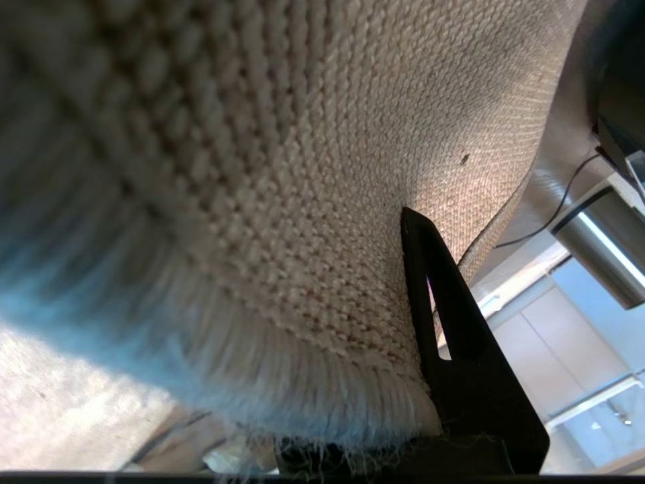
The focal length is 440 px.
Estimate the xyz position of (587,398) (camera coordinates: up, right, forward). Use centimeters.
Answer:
(-83.9, 142.0, 220.4)

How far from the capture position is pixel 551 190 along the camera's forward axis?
852mm

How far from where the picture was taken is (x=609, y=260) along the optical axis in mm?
1099

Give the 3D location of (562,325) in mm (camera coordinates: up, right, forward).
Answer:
(-452, 1309, 2269)

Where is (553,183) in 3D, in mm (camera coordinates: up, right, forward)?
(114, 453, 821)

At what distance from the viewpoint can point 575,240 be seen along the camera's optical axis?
115.3 cm

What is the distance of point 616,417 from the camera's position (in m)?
2.18

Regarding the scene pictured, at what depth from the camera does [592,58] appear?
45.0 cm

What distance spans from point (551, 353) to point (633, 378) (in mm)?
400

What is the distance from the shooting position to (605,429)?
2.21 m

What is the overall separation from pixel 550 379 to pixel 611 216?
1.54 m

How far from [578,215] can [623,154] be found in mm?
660

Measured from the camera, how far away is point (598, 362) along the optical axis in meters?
2.19

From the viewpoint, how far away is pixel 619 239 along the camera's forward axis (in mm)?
1074

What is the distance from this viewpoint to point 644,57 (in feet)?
1.23
